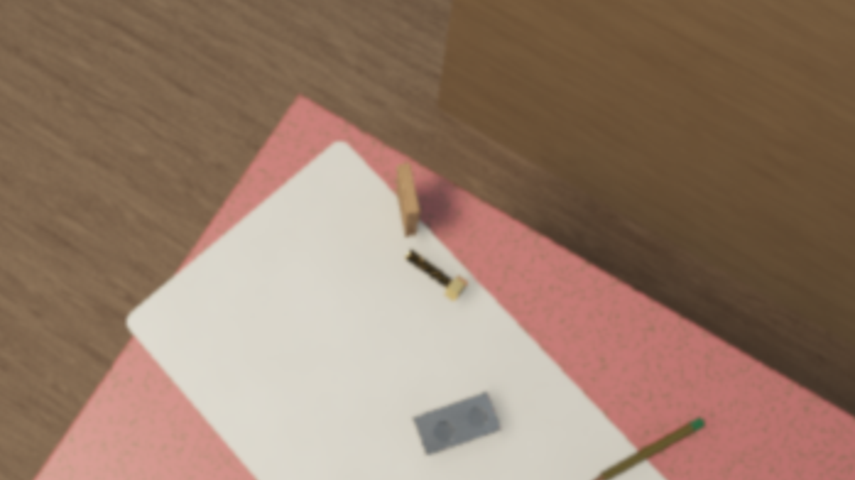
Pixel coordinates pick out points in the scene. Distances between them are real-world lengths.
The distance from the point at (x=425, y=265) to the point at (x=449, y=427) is 134 millimetres.
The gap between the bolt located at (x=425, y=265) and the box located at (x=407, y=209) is 13 millimetres.
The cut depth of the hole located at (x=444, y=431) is 12 millimetres.
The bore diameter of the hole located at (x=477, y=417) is 16 millimetres.
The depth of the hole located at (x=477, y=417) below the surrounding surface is 9 millimetres.
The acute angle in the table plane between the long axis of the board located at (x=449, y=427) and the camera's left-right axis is 20 deg.
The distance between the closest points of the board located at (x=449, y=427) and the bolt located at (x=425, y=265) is 79 millimetres.
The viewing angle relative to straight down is 15 deg.
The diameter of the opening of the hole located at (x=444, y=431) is 16 millimetres.
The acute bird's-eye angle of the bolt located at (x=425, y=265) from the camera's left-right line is 36 deg.
